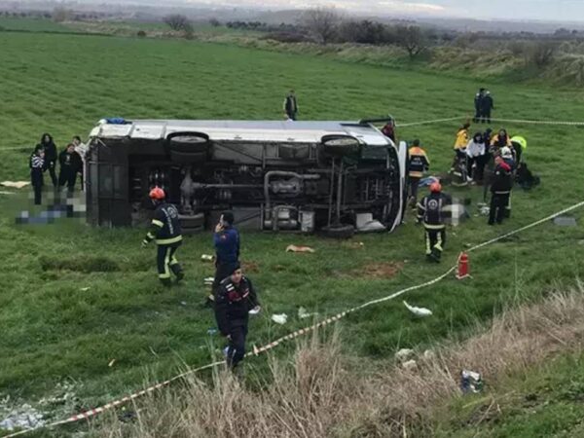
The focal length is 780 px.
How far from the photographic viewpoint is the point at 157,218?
11805 millimetres

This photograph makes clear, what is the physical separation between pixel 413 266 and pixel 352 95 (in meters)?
23.9

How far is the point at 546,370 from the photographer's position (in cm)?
809

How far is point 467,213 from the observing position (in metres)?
17.0

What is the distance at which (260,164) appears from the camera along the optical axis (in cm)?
1506

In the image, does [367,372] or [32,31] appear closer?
[367,372]

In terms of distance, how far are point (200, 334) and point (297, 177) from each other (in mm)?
5224

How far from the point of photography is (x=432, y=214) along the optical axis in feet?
45.3

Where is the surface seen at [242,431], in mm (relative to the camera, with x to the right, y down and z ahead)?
(-479, 2075, 7633)

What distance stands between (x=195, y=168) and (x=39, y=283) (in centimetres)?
387

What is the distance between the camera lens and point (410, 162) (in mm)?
17119

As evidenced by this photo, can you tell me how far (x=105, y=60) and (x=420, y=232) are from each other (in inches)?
1572

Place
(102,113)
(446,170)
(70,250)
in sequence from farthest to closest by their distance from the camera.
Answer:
(102,113), (446,170), (70,250)

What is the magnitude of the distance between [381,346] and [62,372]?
160 inches

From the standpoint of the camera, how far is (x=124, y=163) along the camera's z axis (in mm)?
14862

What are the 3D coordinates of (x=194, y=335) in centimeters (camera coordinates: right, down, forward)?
(-133, 158, 1066)

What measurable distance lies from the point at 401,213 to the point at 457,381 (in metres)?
7.69

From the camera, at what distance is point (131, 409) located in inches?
337

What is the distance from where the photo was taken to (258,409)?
7.82m

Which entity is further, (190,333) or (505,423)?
(190,333)

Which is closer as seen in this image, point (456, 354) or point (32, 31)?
point (456, 354)

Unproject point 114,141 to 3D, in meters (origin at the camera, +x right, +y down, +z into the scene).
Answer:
(-3.34, -1.45, 14.75)

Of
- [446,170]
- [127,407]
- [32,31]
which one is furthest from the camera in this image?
[32,31]
